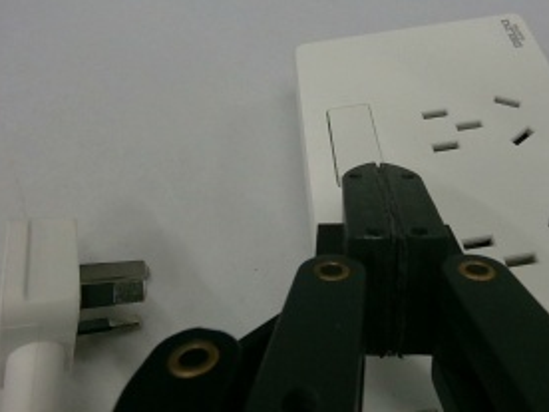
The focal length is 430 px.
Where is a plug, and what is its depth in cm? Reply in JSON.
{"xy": [50, 287], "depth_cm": 10.4}
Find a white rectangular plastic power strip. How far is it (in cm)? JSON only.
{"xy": [438, 98], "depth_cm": 13.8}
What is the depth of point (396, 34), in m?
0.157
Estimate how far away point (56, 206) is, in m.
0.156
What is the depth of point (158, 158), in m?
0.164
